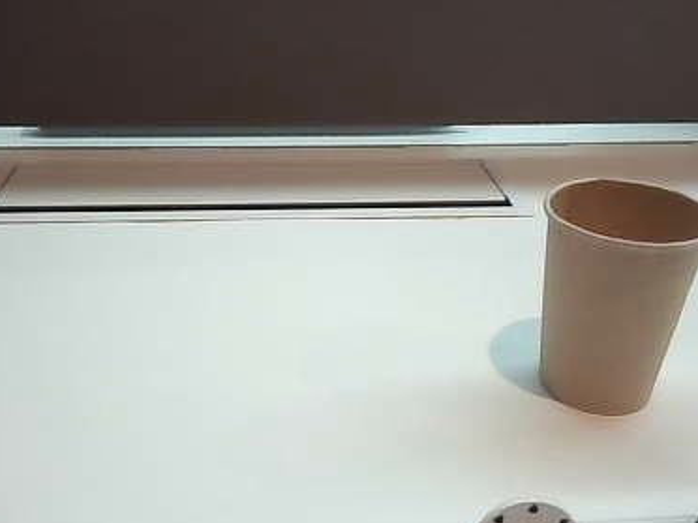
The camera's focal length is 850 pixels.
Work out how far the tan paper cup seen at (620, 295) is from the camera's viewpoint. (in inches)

About 14.4 in.

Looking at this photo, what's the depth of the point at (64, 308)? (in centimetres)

About 47.2 cm.

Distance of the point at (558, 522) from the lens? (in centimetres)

About 29.0 cm.

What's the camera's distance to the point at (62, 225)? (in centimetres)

About 57.1 cm.

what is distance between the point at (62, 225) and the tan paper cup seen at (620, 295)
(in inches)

About 14.7 in.

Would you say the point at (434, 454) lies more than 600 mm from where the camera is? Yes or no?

No.

